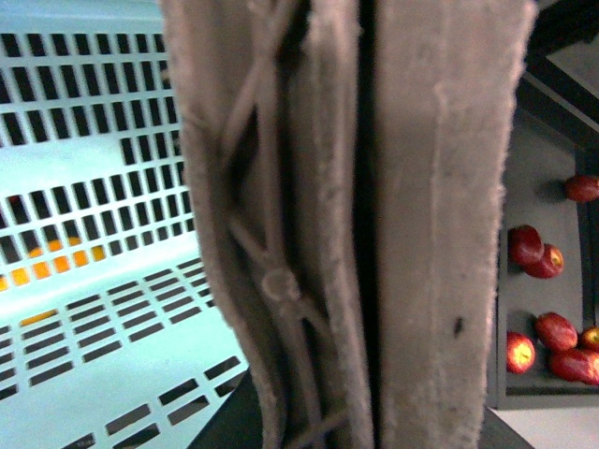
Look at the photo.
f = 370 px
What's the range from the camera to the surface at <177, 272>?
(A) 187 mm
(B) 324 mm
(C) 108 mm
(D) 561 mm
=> B
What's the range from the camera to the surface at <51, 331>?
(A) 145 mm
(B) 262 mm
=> B
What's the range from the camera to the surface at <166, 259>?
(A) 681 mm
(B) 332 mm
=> B
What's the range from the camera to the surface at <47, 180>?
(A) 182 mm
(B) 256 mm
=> B
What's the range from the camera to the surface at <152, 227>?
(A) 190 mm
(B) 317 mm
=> B
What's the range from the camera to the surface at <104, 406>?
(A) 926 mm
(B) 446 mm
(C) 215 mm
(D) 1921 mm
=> C
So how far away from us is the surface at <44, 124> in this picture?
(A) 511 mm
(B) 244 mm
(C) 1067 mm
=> B
